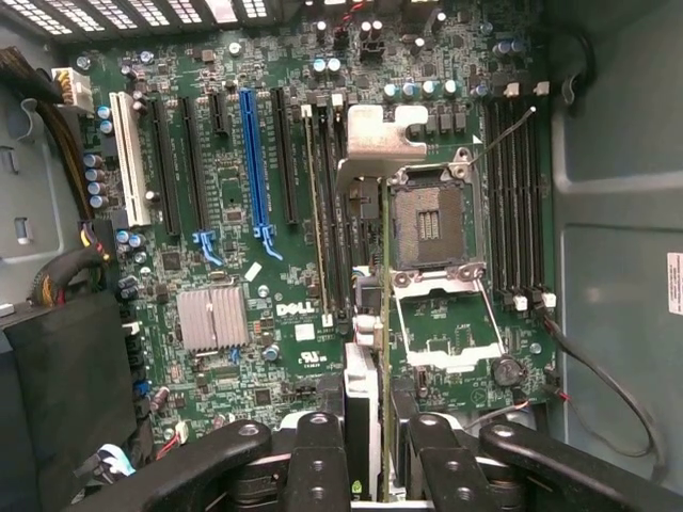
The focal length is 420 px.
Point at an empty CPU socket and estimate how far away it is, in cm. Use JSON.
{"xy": [427, 219], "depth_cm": 29.4}
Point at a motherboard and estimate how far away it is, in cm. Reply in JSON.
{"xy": [289, 268], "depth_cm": 29.6}
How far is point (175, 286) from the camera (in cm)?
29.4
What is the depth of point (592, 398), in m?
0.276
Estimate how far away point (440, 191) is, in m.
0.292
